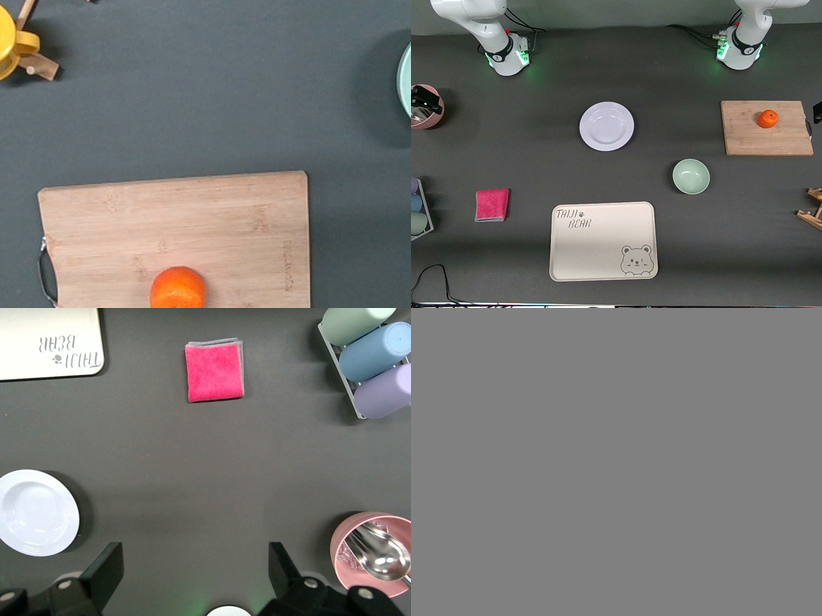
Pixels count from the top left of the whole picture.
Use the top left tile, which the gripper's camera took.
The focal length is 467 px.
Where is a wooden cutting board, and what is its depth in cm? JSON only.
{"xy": [161, 224], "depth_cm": 57.8}
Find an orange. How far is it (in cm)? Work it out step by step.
Location: (178, 297)
Endpoints: (149, 297), (205, 297)
Size in the image = 205 - 149 = 56 px
Real size ≈ 6.7 cm
Distance = focal length * real size / size in the image = 467 * 6.7 / 56 = 55.9 cm
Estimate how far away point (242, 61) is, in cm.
53.6
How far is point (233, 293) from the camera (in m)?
0.594
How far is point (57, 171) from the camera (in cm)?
58.1
